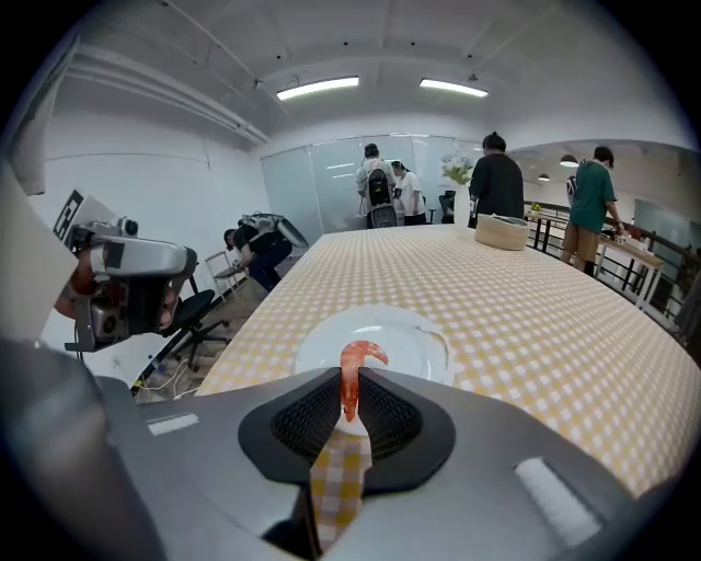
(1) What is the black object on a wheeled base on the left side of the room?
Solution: It is an office chair.
(2) What's the camera depth reading for the spot at pixel (393, 346)? Round it. Tell me briefly.
Solution: Depth: 16 cm.
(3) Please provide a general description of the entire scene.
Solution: The photograph shows an indoor room with white walls and ceiling lights, viewed through a wide-angle lens. A gripper is positioned at a large table covered with a yellow and white checked cloth, on which a white plate rests. Several people are standing or bending down in the background.
(4) Where along the depth axis is the white plate at (408, 342), counting from the camera? Round it. Tell me briefly.
Solution: Roughly 16 cm from the viewpoint.
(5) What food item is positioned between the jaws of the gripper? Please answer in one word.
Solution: Shrimp
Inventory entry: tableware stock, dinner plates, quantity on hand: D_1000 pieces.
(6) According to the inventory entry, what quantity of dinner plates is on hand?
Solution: The quantity of dinner plates on hand is D_1000 pieces.
